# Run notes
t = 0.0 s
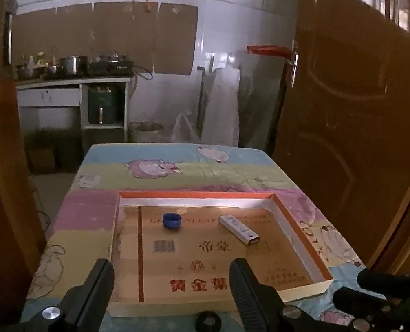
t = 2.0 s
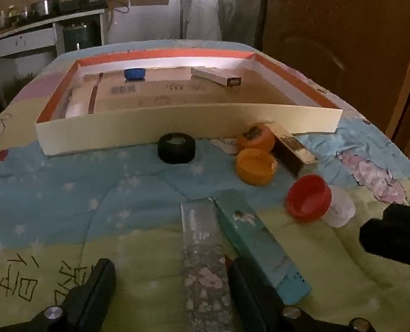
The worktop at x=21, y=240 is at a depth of 11.5 cm.
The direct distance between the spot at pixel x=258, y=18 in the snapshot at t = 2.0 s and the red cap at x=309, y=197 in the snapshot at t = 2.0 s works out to 135.9 cm.
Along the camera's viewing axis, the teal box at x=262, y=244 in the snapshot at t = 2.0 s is 12.5 cm out.
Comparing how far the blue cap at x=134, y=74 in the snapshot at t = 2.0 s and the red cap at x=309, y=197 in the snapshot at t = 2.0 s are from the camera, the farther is the blue cap.
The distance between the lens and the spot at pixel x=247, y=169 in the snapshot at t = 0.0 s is 65.8 cm.
